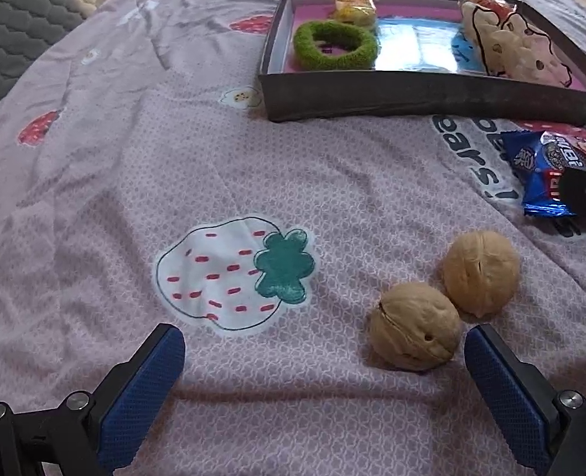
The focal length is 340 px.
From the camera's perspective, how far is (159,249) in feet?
0.530

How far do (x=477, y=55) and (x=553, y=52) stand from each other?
0.086 m

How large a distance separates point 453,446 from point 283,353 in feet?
0.241

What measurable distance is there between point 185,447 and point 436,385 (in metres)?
0.097

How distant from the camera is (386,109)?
213 mm

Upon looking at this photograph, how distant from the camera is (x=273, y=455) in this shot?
103mm

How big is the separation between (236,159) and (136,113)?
0.374 ft

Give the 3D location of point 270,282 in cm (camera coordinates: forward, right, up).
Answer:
(14.7, -1.0, -1.9)

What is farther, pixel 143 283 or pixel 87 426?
pixel 143 283

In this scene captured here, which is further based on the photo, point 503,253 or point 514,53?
point 514,53

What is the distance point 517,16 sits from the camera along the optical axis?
195mm

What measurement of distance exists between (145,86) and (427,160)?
246 mm

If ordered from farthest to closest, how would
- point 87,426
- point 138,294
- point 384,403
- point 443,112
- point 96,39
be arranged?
point 96,39 → point 443,112 → point 138,294 → point 384,403 → point 87,426

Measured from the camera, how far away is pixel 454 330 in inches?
4.28

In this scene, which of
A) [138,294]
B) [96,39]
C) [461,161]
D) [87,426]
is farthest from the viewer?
[96,39]

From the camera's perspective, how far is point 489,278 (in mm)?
115

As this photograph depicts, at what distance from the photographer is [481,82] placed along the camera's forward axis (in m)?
0.186

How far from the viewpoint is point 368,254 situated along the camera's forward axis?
0.149 metres

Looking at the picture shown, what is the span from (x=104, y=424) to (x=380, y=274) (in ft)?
0.389

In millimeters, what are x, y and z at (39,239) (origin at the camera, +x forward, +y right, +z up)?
(175, -164, -2)

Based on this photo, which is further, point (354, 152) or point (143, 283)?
point (354, 152)

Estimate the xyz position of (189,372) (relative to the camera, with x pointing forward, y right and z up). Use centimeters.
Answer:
(12.4, -4.2, -5.3)

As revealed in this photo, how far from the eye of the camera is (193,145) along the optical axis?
0.209m
